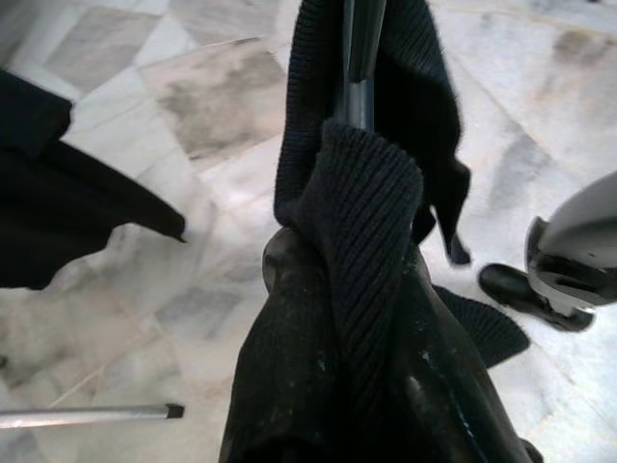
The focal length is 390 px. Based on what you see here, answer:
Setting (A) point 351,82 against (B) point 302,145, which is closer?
(A) point 351,82

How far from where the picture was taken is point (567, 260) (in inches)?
13.51

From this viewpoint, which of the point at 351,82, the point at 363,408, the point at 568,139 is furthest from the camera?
the point at 568,139

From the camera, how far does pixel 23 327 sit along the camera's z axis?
2.940 feet

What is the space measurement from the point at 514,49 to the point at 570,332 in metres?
0.609

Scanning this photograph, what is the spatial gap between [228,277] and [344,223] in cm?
81.3

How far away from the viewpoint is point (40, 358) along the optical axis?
871 millimetres

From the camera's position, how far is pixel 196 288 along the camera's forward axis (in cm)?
85.3

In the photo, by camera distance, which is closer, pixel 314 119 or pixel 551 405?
pixel 314 119

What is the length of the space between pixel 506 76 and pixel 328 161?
944 millimetres

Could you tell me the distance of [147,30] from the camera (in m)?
1.063

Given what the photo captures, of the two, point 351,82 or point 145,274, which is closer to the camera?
point 351,82

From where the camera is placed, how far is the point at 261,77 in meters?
0.958

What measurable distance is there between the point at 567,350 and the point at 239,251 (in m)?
0.644

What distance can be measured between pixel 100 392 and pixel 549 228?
2.932ft

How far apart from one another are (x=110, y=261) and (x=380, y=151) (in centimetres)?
97.1

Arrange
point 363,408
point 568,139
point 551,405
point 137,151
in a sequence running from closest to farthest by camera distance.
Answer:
point 363,408 < point 551,405 < point 568,139 < point 137,151

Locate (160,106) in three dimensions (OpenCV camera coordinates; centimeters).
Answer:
(-38.5, -31.7, 98.7)

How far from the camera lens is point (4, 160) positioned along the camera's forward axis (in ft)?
1.320

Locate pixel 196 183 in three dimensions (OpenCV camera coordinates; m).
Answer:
(-0.271, -0.112, 0.915)

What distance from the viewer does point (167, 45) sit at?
1.036 m

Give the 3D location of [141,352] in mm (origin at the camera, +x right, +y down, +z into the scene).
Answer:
(-368, 261, 837)

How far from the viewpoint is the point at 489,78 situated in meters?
0.850
